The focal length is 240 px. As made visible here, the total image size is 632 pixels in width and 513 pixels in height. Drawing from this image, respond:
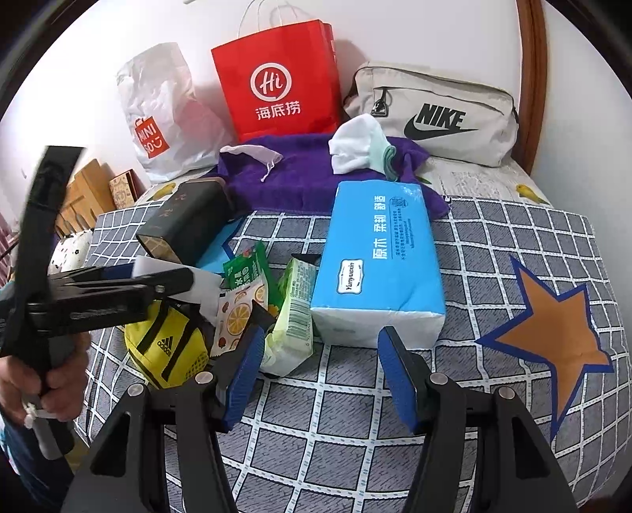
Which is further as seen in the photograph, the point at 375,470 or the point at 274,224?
the point at 274,224

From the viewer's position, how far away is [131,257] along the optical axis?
0.318m

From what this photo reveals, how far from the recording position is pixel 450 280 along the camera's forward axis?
208 millimetres

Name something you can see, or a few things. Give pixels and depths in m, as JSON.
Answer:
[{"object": "blue tissue pack", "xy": [380, 260], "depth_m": 0.162}, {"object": "green wipes pack", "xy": [295, 316], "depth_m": 0.144}, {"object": "checked bed cover", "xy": [514, 245], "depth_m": 0.220}]

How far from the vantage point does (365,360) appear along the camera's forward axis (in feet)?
0.557

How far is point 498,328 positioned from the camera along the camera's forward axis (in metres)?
0.161

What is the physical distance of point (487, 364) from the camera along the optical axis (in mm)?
142

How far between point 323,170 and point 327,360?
0.299m

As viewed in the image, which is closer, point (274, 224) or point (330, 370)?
point (330, 370)

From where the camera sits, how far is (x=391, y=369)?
0.297ft

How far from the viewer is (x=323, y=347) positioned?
0.603ft

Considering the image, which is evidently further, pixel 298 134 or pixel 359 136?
pixel 298 134

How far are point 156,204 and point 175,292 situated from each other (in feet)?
1.069

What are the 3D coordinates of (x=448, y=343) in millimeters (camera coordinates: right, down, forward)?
(105, 67, 163)

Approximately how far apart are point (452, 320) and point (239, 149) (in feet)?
1.297

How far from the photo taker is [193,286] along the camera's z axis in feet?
0.596

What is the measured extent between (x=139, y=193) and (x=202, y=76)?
0.543 m

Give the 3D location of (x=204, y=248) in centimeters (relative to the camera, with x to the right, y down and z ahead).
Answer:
(-14.2, -1.1, 28.9)
